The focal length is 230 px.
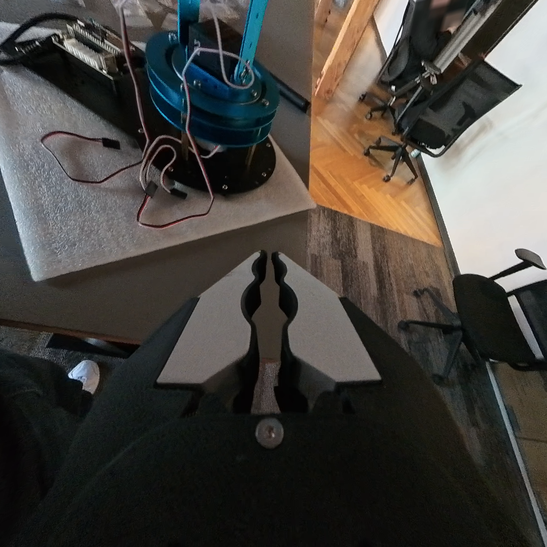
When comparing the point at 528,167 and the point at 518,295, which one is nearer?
the point at 518,295

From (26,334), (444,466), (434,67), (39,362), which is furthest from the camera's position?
(434,67)

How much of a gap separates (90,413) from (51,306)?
0.153 metres

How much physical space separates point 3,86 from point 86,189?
137 millimetres

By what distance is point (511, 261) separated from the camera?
1.746m

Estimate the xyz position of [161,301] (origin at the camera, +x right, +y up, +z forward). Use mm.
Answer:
(-91, -23, 188)

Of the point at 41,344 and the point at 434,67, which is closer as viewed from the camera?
the point at 41,344

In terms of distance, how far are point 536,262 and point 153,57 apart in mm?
1864

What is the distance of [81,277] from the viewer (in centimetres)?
17.6

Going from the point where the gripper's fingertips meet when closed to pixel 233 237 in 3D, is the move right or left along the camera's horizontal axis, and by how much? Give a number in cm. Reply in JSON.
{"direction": "left", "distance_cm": 4.0}

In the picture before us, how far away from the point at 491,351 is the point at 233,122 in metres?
1.648

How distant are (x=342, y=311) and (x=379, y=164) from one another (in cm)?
292.7

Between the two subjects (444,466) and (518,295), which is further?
(518,295)

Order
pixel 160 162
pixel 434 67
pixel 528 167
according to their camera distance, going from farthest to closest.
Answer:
1. pixel 434 67
2. pixel 528 167
3. pixel 160 162

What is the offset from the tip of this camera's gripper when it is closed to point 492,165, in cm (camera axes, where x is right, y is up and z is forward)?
(193.6, 93.8, 187.7)

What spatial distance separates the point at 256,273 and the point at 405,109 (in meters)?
2.752

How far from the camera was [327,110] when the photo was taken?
259.4 cm

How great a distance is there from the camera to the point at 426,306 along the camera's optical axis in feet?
5.998

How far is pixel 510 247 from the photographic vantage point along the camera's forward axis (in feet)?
5.790

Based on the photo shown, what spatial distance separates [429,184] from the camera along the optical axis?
261.9 cm

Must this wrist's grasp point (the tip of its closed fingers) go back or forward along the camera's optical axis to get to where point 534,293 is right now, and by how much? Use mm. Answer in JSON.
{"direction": "forward", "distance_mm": 1280}

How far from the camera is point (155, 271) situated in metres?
0.196

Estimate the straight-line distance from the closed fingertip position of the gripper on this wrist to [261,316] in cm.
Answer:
8.0

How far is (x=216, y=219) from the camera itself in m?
0.235

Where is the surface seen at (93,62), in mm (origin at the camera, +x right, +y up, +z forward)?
(-181, 211, 230)

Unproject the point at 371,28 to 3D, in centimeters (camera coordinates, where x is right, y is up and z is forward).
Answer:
(203.7, 506.7, 474.8)

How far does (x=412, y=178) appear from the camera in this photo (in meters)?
2.638
